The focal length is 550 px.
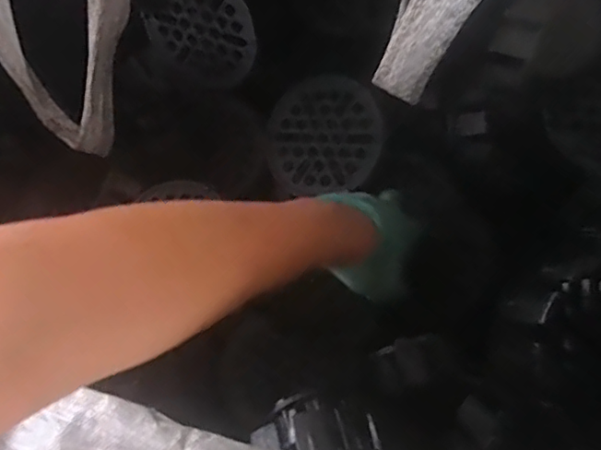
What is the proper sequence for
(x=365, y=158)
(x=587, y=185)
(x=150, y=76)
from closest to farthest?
(x=587, y=185) → (x=365, y=158) → (x=150, y=76)

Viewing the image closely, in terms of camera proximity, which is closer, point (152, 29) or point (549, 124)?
point (549, 124)

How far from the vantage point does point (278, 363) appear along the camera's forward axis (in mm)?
594

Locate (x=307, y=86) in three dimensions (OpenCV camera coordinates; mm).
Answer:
(8, -153, 613)

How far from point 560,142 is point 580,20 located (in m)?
0.103

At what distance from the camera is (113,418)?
0.370m

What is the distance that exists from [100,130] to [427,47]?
0.423 meters

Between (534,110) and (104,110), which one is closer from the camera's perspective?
(534,110)

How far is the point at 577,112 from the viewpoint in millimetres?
489

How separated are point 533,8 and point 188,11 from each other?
1.111ft

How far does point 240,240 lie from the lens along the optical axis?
348 millimetres

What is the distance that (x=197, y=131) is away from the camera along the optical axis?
28.46 inches

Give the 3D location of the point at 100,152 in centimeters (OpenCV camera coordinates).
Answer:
(-22.8, -8.3, 63.3)

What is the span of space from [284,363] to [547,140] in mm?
342

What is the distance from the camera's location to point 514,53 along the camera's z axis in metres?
0.501

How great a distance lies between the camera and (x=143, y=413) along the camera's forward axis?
14.58 inches

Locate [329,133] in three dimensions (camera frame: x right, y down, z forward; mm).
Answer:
(32, -100, 603)

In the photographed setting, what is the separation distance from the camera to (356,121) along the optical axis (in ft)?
1.936

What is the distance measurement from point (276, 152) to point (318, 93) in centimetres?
7.9

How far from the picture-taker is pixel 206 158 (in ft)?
2.404

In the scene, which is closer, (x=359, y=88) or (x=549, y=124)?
(x=549, y=124)

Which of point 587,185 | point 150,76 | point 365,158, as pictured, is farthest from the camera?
point 150,76
